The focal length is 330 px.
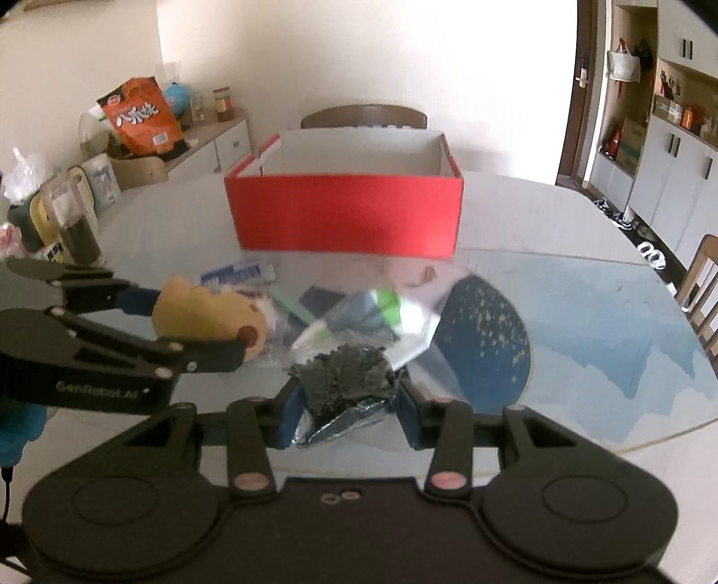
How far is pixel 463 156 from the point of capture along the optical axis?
1188mm

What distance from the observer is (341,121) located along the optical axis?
1.06 meters

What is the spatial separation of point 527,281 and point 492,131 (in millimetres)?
1037

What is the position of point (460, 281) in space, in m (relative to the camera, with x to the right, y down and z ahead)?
(0.126, -0.030, 0.371)

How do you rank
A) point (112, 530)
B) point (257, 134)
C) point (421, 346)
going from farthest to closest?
point (257, 134)
point (421, 346)
point (112, 530)

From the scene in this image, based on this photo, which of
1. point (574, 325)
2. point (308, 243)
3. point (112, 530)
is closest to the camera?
point (112, 530)

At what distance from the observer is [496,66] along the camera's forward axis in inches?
35.71

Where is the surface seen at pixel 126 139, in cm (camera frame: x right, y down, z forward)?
(-59.1, -44.1, 65.1)

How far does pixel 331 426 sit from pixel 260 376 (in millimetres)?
178

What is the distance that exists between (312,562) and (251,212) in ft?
1.32

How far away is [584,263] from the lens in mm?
393

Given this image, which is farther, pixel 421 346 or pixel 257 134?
pixel 257 134

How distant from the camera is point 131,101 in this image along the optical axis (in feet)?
1.82

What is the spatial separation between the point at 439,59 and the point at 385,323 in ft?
3.80

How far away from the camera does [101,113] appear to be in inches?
22.53

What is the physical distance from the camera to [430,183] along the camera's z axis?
332mm

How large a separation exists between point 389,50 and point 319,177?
984 millimetres

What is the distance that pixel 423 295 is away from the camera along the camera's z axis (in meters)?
0.36

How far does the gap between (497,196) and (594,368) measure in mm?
369

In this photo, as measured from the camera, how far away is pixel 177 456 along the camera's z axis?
0.06 meters

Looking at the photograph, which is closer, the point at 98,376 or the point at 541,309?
the point at 98,376

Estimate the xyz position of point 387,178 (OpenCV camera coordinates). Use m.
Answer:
(0.038, -0.136, 0.336)

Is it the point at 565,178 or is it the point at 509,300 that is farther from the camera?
the point at 565,178
